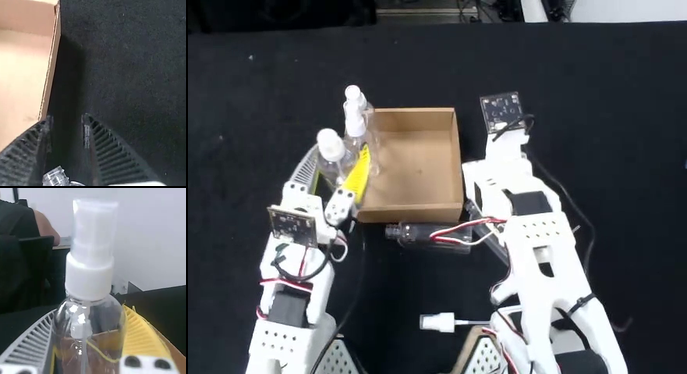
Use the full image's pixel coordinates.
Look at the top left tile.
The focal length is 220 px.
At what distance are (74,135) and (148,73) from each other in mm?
89

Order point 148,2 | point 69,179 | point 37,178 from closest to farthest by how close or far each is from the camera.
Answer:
point 37,178 < point 69,179 < point 148,2

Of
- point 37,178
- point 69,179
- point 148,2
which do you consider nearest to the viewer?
point 37,178

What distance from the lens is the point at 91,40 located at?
0.705 ft

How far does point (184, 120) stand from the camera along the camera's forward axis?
0.20 meters

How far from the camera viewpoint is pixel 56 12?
16.7 centimetres

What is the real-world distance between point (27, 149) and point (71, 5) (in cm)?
16.6

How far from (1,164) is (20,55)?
0.435 ft

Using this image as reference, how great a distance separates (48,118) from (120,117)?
0.09 meters

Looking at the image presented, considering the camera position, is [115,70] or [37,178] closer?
[37,178]

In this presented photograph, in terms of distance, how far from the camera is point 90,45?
0.701 feet

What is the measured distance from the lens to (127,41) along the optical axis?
218mm

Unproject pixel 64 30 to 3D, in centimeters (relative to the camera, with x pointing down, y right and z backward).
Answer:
(-6.2, -2.8, -21.6)

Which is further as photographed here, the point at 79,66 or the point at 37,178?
the point at 79,66

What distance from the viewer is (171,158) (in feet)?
0.65

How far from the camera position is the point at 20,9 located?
176 mm

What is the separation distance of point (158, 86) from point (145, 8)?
81 millimetres

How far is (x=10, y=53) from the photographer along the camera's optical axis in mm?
202

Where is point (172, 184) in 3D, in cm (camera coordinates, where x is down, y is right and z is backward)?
(7.7, 6.7, -19.2)

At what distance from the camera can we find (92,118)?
0.13 m

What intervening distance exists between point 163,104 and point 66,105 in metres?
0.09

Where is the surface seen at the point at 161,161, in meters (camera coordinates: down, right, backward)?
(0.058, 0.058, -0.195)

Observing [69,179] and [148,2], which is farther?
[148,2]
